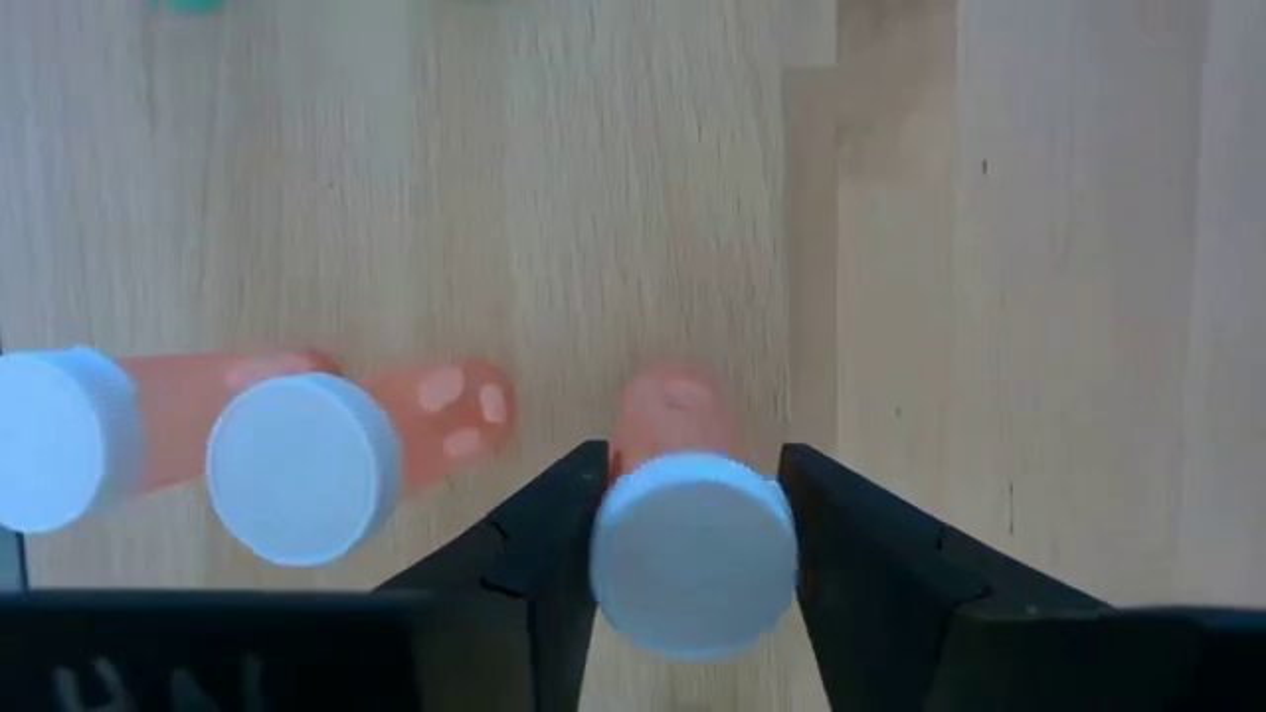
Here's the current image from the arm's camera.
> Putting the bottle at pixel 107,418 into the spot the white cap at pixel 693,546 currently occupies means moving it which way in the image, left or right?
Right
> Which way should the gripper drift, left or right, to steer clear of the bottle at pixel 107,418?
Right
